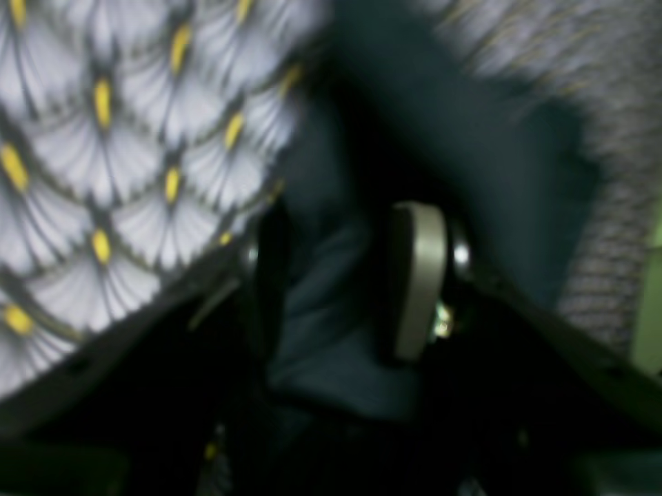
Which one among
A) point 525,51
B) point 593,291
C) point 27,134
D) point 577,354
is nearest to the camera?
point 577,354

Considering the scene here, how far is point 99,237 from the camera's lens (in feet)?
0.39

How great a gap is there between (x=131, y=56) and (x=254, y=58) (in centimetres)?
4.1

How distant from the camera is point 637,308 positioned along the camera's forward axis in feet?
1.46

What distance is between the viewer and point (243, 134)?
141 millimetres

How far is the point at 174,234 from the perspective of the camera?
5.18 inches

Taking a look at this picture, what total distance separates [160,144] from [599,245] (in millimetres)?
405

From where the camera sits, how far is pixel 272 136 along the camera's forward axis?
0.15m

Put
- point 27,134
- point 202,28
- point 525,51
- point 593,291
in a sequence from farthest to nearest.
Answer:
point 593,291
point 525,51
point 202,28
point 27,134

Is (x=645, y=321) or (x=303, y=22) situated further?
(x=645, y=321)

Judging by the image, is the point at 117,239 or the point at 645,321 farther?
the point at 645,321

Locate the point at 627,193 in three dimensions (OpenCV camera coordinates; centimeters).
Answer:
(31.7, -5.8, 38.8)

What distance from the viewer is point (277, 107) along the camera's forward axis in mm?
147

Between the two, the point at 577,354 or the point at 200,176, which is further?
the point at 200,176

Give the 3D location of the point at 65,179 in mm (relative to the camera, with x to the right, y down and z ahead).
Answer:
(-78, -20, 112)

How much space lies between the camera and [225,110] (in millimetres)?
136

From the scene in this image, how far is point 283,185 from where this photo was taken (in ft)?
0.46

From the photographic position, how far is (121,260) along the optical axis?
0.405ft

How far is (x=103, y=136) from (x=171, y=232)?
35 millimetres

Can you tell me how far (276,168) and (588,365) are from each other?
11.5 cm

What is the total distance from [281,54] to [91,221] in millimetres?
90

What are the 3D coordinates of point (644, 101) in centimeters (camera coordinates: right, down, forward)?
(33.0, -15.5, 38.2)

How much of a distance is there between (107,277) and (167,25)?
0.08 meters
